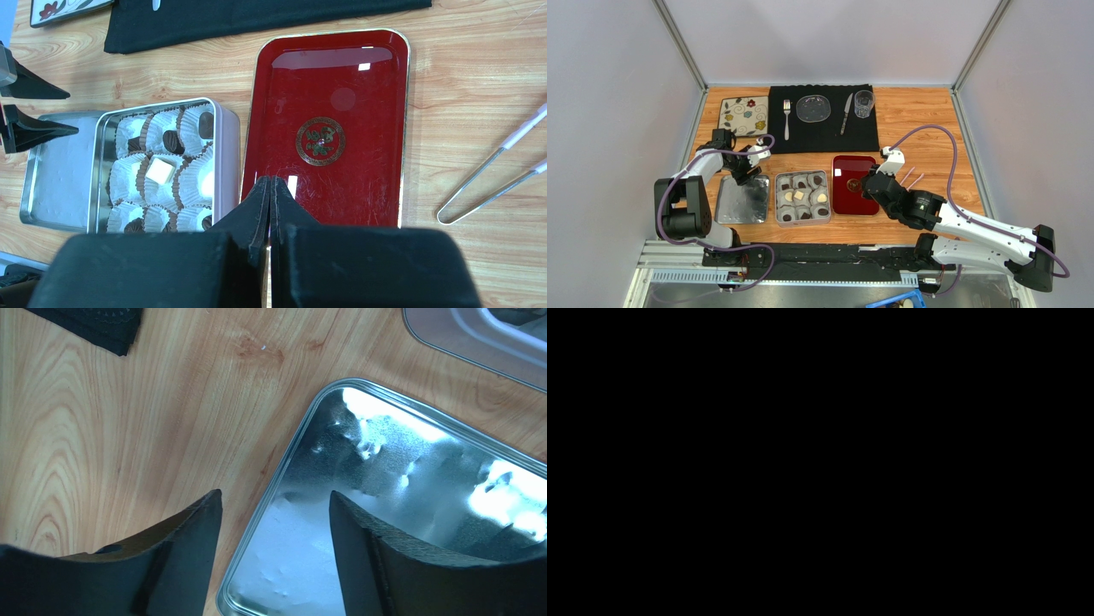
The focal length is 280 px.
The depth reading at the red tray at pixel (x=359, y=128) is 29.6cm.
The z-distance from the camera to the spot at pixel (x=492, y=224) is 24.6cm.
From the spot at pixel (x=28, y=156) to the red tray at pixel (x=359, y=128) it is 55.0cm.
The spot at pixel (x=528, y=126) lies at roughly 23.2cm from the camera.
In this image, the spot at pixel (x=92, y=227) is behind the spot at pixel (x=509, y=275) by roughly 11.2cm.
